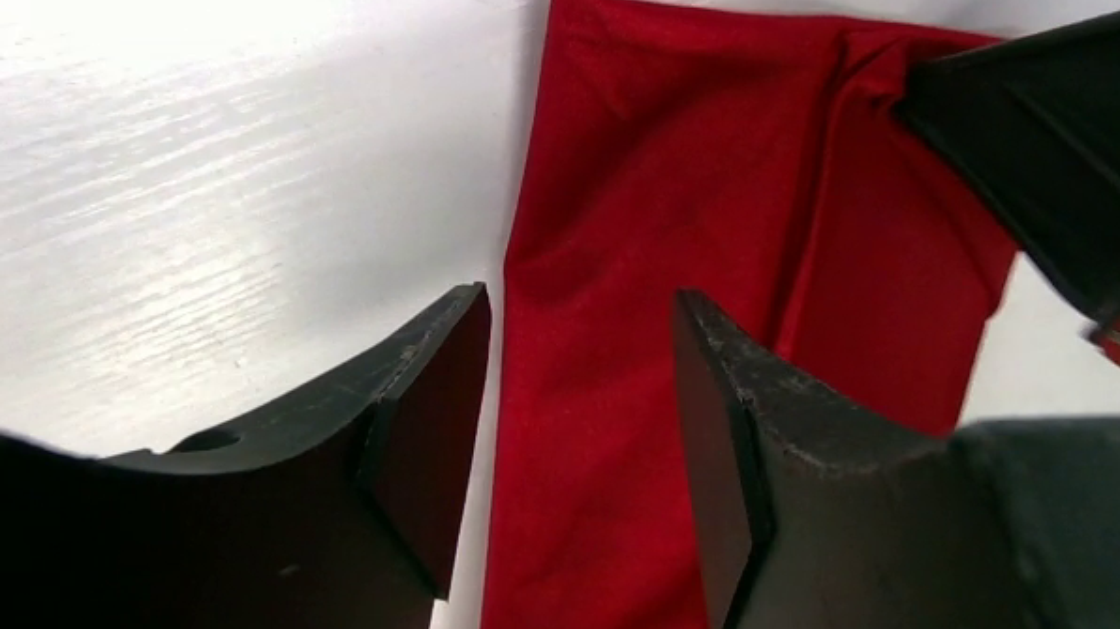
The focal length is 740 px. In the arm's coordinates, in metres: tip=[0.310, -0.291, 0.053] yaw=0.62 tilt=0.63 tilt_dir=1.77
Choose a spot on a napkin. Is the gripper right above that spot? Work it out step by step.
Napkin: at (715, 231)
Going straight down, the gripper lands at: (537, 237)
Gap right in the picture ≈ 0.050 m
Gap up in the picture ≈ -0.005 m
Picture right, in the arm's axes = (cos(yaw), sin(yaw)) = (cos(0.62), sin(0.62)) = (0.814, 0.581)
Picture up, in the arm's axes = (-sin(yaw), cos(yaw)) = (-0.581, 0.814)
Move = gap right * picture right + gap up * picture up = 0.050 * (0.814, 0.581) + (-0.005) * (-0.581, 0.814) = (0.044, 0.025) m
New position = tip + move = (0.310, -0.291) + (0.044, 0.025) = (0.354, -0.266) m
Distance to move = sqrt(0.044^2 + 0.025^2) = 0.051 m
Lined up (within 0.02 m)? 0.051 >= 0.02, so no
